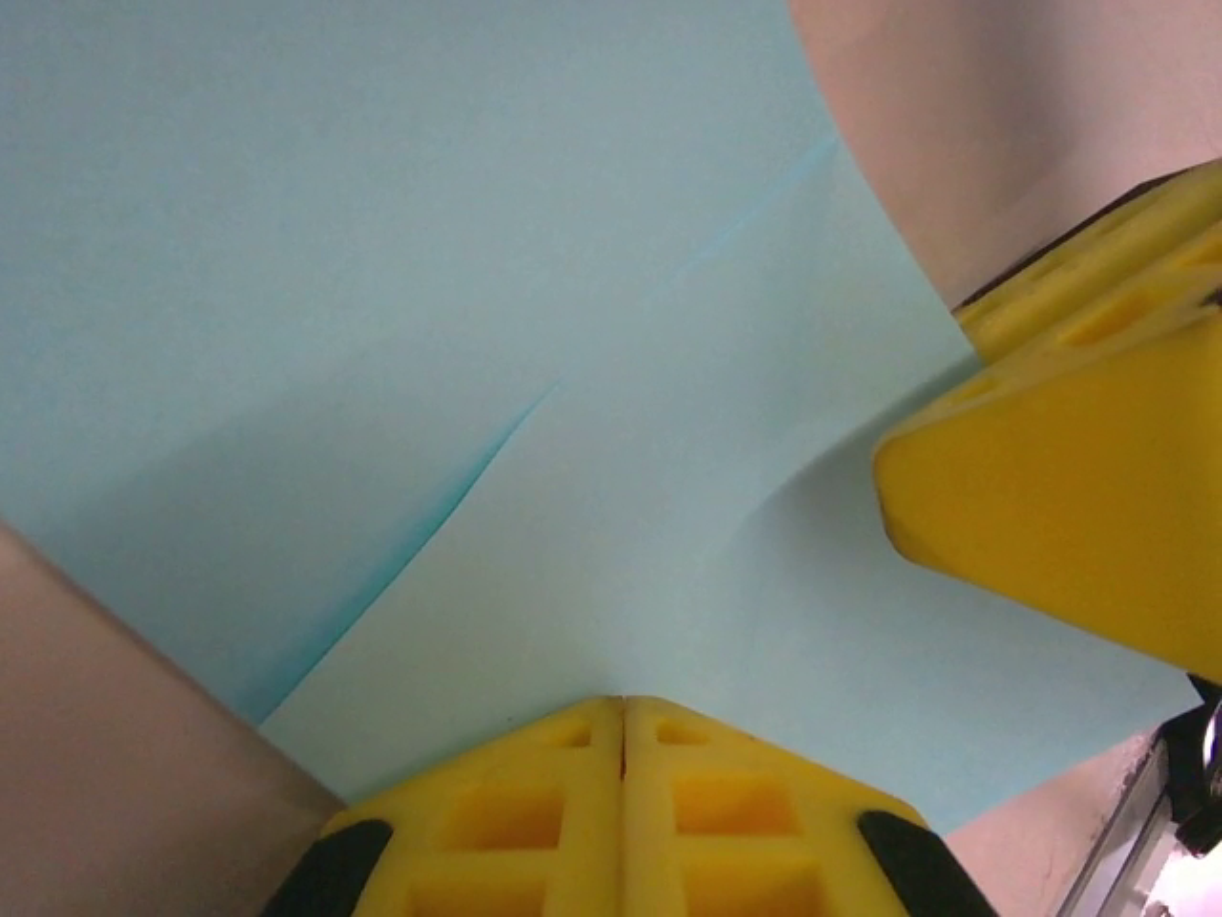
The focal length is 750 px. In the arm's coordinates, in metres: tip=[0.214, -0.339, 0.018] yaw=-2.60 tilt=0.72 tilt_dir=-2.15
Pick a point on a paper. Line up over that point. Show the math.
Paper: pixel (478, 287)
Where the gripper would land: (617, 732)
Offset right in the picture: about -0.017 m
Offset up in the picture: about 0.053 m
Picture right, in the arm's axes = (cos(yaw), sin(yaw)) = (cos(-2.60), sin(-2.60)) = (-0.857, -0.516)
Picture up, in the arm's axes = (-sin(yaw), cos(yaw)) = (0.516, -0.857)
Move = offset right * picture right + offset up * picture up = -0.017 * (-0.857, -0.516) + 0.053 * (0.516, -0.857) = (0.042, -0.037) m
Goal = tip + move = (0.214, -0.339) + (0.042, -0.037) = (0.256, -0.376) m
Length of the move = sqrt(0.042^2 + (-0.037)^2) = 0.056 m
Lined up before moving (within 0.02 m)? 0.056 >= 0.02, so no
